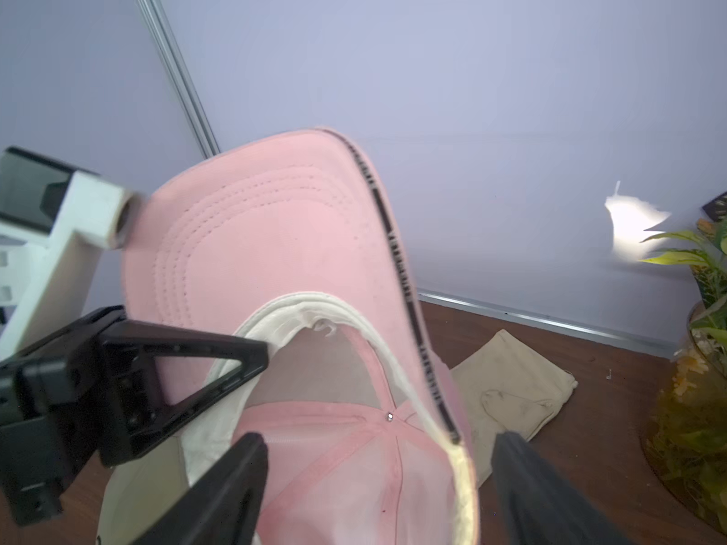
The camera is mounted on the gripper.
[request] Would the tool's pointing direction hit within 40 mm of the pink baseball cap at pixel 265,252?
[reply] No.
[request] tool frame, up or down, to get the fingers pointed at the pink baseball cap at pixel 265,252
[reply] Up.
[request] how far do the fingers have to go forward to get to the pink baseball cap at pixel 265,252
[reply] 9.1 cm.
